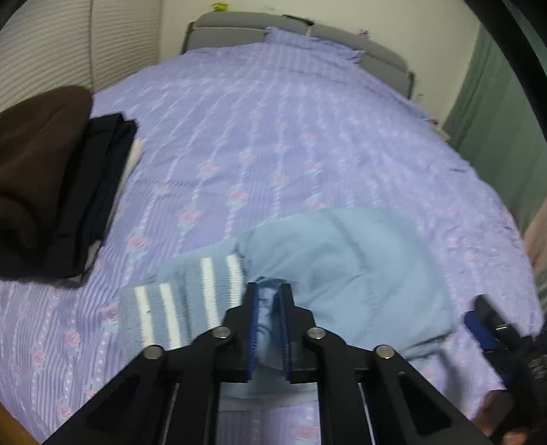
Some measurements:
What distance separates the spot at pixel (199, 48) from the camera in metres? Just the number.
1.243
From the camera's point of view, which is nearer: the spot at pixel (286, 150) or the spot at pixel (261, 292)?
spot at pixel (261, 292)
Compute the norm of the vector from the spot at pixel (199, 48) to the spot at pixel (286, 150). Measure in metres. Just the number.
1.581
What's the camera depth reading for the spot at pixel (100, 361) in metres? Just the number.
0.134
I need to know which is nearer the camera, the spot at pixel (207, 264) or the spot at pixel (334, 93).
spot at pixel (207, 264)
